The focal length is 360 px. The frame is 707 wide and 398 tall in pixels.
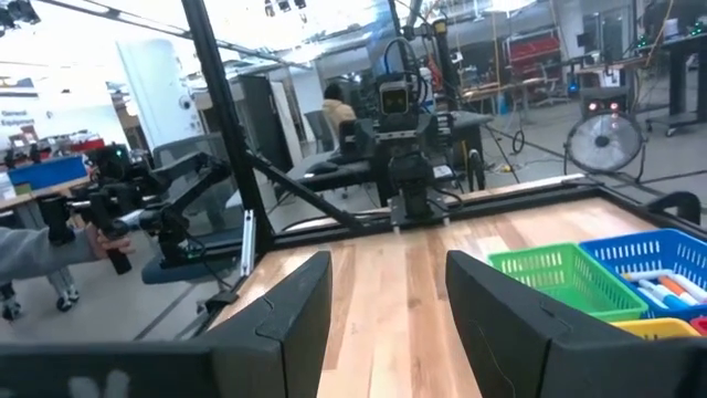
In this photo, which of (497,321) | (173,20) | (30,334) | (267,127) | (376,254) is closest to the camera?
(497,321)

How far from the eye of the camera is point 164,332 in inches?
87.99

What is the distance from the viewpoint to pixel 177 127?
4146 mm

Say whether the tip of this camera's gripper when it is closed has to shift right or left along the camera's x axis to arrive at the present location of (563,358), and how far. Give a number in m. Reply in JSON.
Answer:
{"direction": "right", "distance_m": 0.022}

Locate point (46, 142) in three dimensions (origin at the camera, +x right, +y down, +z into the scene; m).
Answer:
(-3.329, -0.638, 3.843)

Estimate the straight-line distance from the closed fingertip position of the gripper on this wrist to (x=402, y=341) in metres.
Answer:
0.364

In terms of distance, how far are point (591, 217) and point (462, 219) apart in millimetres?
231

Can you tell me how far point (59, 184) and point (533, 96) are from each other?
5012 millimetres

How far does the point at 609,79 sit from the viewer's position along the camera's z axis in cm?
392.6

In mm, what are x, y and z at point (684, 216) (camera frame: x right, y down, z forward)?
(523, 24, 564)

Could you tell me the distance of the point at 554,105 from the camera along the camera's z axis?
4.255 m

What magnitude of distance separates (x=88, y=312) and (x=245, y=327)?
3.503 meters

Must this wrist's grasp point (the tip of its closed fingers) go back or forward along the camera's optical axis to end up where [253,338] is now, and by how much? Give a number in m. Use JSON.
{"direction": "back", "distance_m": 0.051}

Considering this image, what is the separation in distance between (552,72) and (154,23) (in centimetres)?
440.9

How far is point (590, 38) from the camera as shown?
3913 mm

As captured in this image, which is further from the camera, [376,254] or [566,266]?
[376,254]

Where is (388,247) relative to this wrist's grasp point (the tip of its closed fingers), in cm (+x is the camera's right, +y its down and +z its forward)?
(5.6, 7.2, 60.1)

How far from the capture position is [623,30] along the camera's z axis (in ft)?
12.335

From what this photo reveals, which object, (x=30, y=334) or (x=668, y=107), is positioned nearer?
(x=30, y=334)

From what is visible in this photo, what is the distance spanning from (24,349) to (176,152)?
2.466m

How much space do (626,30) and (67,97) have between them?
20.018ft

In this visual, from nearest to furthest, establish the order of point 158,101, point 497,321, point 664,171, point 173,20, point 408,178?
point 497,321, point 408,178, point 664,171, point 173,20, point 158,101

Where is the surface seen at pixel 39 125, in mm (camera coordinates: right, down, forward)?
(-3404, -816, 3835)

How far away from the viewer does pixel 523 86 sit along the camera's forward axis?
4375mm

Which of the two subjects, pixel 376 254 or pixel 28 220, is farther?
pixel 28 220

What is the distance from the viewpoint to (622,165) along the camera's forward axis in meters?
2.995

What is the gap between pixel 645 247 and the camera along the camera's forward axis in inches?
17.32
